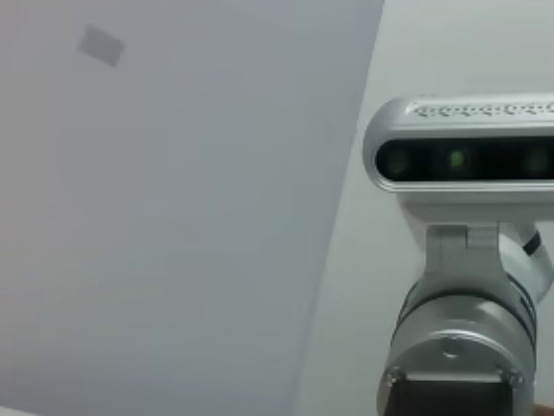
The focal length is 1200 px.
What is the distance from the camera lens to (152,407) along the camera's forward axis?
0.929 m

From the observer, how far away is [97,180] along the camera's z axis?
2.964ft

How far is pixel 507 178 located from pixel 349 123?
0.467 meters

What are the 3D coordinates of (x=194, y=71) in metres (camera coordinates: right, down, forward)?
(-0.062, -0.101, 0.907)

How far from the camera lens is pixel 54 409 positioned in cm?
91.8

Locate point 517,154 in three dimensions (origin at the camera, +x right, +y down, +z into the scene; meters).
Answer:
(0.092, -0.020, 0.465)

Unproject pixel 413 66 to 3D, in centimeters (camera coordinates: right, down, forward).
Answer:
(30.4, -31.7, 272.1)

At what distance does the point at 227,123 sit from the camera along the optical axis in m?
0.916

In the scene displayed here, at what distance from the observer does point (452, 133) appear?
18.43 inches

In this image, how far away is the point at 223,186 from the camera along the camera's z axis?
920 millimetres

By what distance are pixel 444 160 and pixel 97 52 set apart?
0.474 meters

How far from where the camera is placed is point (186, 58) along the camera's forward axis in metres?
0.905

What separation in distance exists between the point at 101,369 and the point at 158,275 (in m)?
0.086

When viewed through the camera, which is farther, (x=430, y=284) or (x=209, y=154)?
(x=209, y=154)

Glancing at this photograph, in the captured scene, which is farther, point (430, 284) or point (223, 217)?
point (223, 217)

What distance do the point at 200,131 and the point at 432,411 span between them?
47.9 centimetres

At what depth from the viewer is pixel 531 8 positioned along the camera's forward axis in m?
2.696

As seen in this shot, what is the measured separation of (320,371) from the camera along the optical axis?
2819 millimetres

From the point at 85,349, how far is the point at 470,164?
513 millimetres

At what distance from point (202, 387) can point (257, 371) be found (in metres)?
0.045
